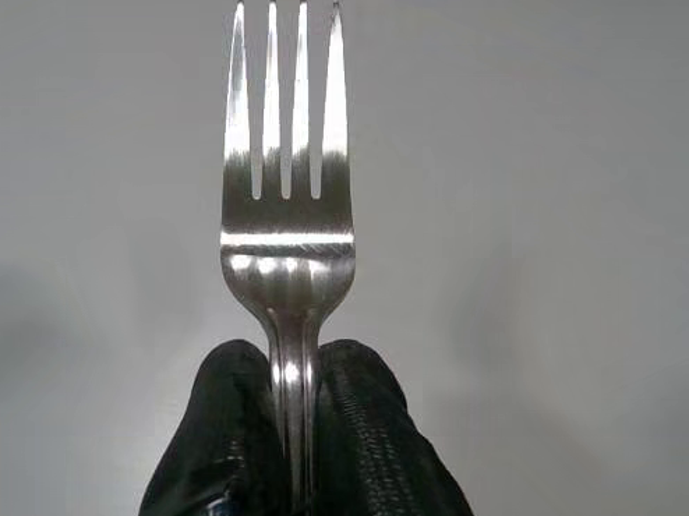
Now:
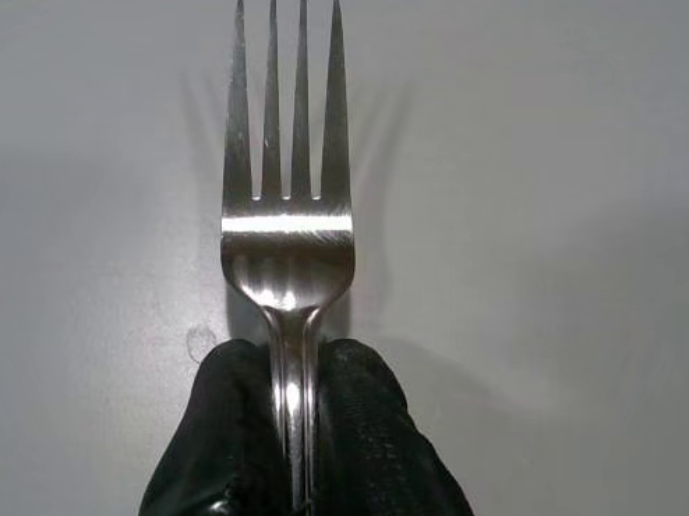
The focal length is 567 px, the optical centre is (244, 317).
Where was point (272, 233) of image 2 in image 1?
moved
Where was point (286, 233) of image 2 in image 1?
moved
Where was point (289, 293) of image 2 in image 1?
moved
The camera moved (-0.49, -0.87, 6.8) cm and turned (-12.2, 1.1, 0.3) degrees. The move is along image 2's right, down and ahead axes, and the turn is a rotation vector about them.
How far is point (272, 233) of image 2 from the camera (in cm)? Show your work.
Same point in image 1: it moved, so can't triangulate
Depth: about 10.2 cm
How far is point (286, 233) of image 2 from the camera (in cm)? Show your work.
Same point in image 1: it moved, so can't triangulate
Depth: about 10.1 cm
